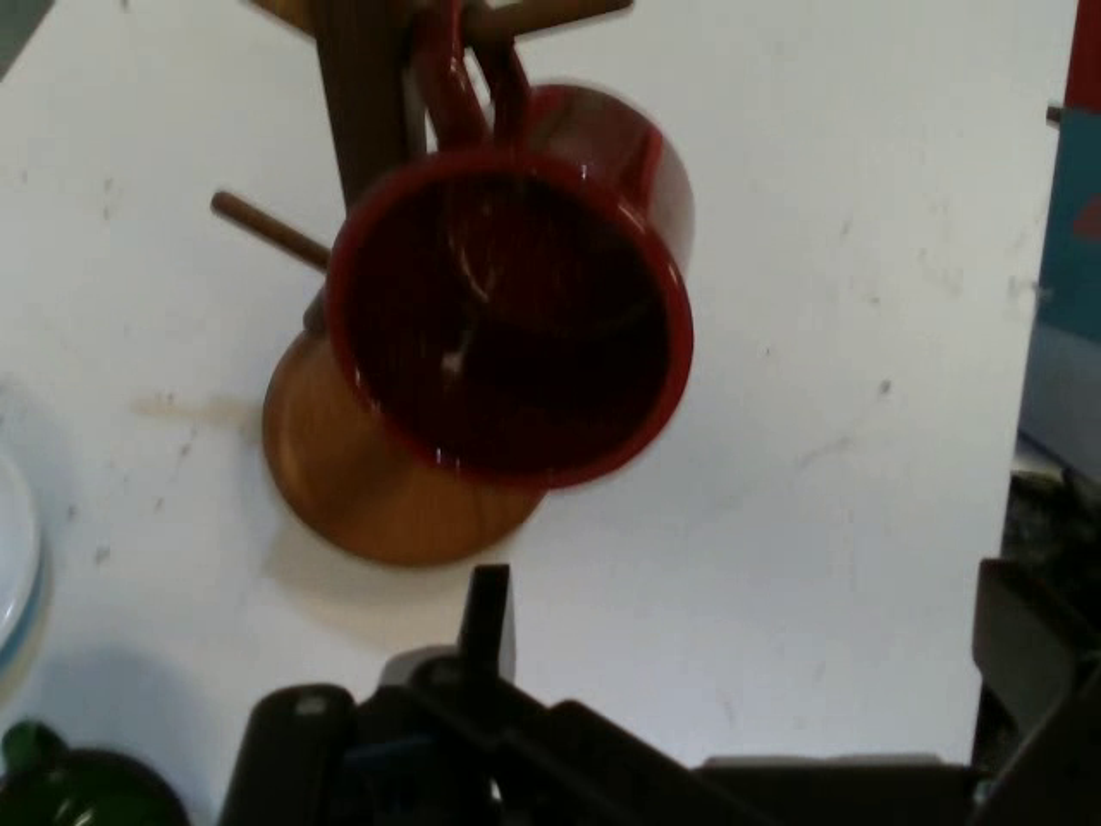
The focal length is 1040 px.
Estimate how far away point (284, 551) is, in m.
0.50
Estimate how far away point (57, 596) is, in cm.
48.8
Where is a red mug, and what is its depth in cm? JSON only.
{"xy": [510, 314], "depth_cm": 35.2}
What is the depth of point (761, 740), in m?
0.48
